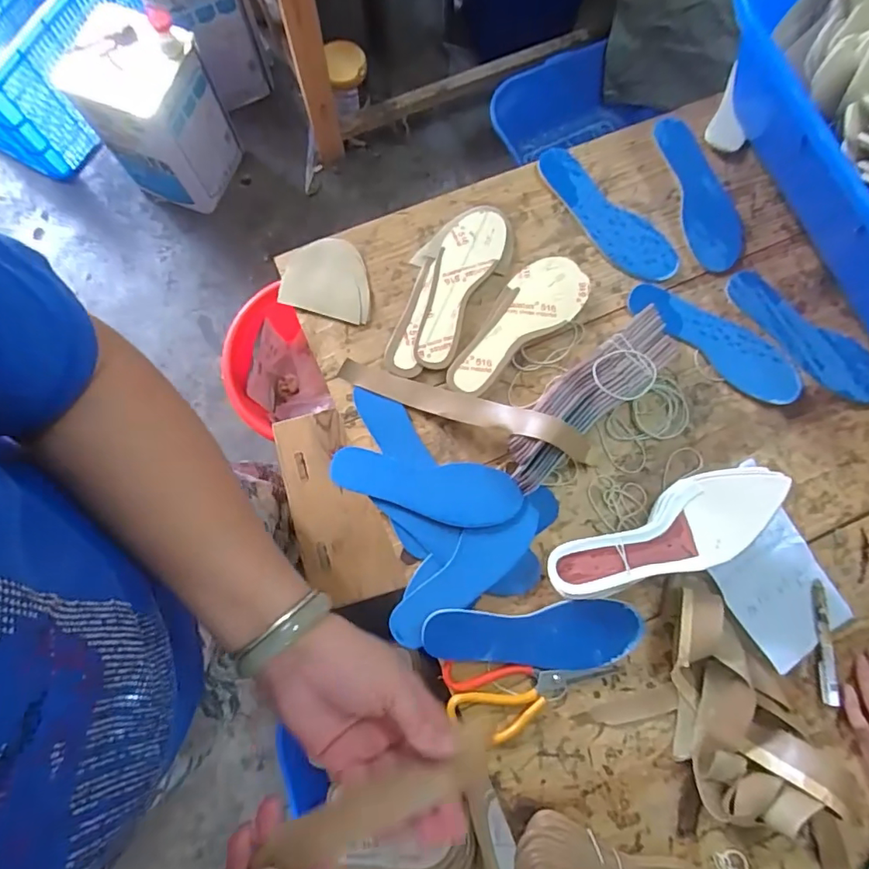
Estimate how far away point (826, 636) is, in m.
0.59
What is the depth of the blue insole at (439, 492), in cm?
62.2
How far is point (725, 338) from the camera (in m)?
0.67
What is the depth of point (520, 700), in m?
0.57
